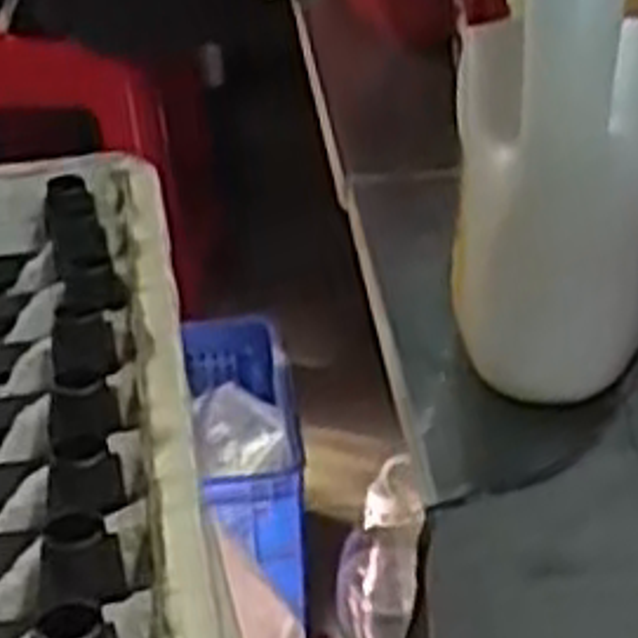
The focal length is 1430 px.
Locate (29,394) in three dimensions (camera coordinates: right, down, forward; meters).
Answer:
(-0.112, 0.029, 0.545)

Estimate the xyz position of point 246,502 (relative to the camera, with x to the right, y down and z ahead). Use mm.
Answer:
(-69, 174, 1345)

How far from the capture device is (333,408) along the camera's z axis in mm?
2013

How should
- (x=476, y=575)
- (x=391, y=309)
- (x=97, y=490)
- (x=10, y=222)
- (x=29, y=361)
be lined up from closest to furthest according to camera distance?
(x=97, y=490) < (x=476, y=575) < (x=29, y=361) < (x=10, y=222) < (x=391, y=309)

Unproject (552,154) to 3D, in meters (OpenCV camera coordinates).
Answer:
(0.085, -0.060, 0.533)

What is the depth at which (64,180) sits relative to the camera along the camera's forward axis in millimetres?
640

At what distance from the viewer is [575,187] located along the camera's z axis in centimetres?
53.8

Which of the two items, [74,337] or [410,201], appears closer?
[74,337]

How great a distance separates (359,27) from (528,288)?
1.883 feet

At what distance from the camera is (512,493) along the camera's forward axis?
54.7 centimetres

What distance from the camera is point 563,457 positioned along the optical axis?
1.869 feet

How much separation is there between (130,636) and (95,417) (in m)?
0.104

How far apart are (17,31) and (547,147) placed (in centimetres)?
142.3

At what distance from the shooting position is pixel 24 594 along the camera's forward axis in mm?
435

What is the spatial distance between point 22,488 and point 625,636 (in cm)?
20.7

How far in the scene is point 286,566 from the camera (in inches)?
53.74

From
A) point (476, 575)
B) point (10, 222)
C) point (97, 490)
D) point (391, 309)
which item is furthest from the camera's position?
point (391, 309)

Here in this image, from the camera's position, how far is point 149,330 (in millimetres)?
519

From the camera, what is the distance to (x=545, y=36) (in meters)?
0.518

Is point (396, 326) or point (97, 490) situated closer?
point (97, 490)

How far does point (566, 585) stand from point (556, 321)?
11.5cm

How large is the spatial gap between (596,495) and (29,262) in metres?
0.272
